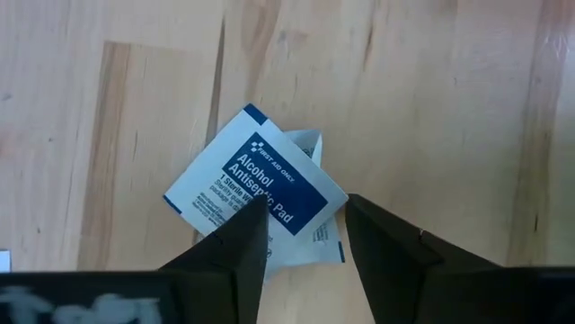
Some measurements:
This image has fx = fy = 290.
**Distance, please: fingertips to the small white-blue alcohol wipe packet at (x=252, y=163). [meters] Round it.**
Around 0.03m.

